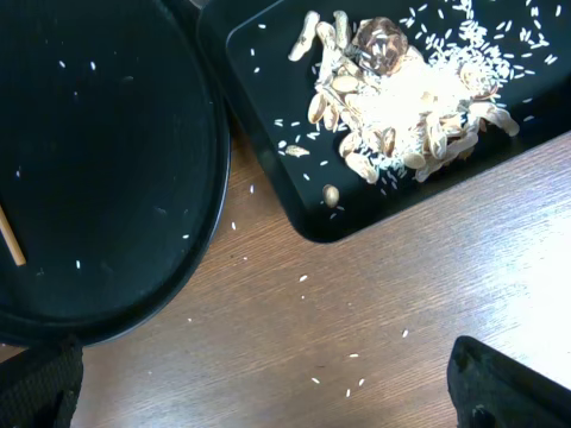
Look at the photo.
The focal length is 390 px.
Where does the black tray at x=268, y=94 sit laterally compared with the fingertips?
My estimate is 2 mm right.
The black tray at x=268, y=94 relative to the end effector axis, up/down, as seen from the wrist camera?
Target offset 30 mm up.
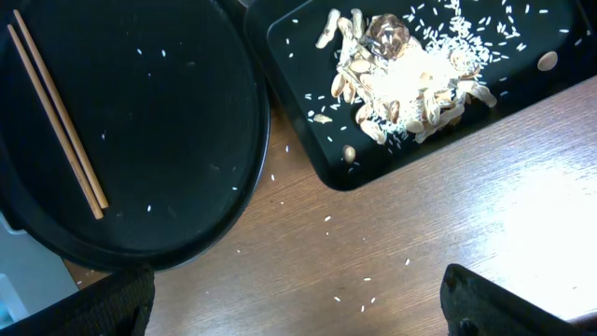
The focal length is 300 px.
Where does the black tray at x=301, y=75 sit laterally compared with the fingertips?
My estimate is 4 mm right.
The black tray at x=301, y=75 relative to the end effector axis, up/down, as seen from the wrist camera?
Target offset 30 mm up.
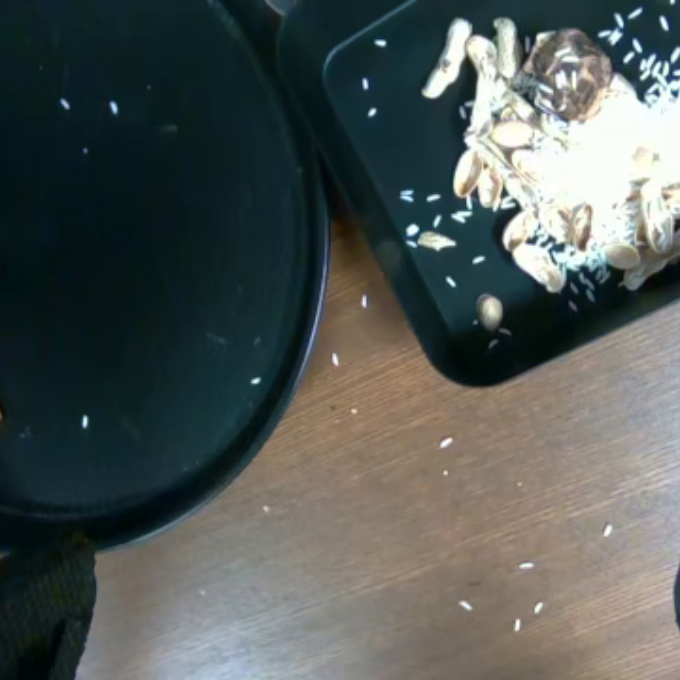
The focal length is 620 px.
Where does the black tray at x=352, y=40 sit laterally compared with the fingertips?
My estimate is 16 mm left.
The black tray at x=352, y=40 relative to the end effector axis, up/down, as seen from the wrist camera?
Target offset 80 mm up.
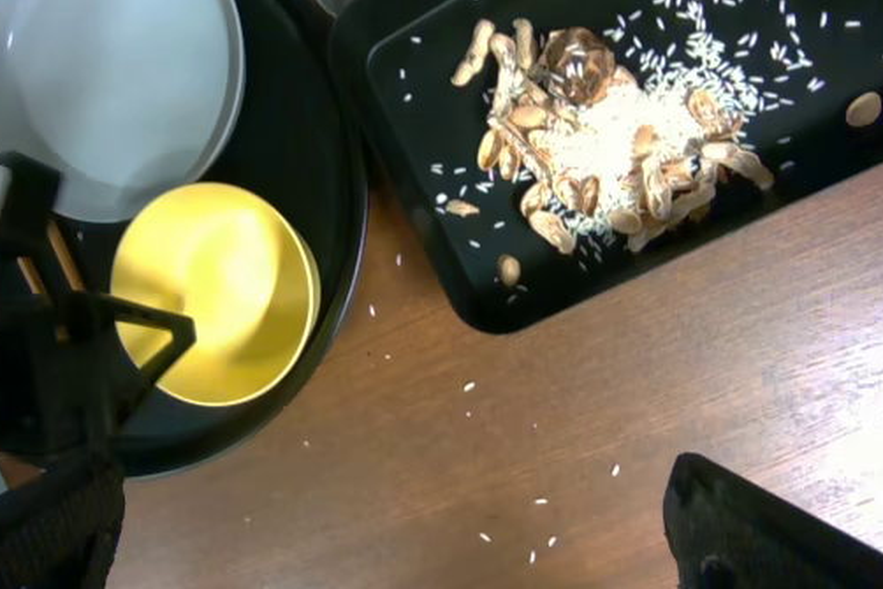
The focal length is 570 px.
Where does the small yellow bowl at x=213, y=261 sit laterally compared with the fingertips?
My estimate is 109 mm left.
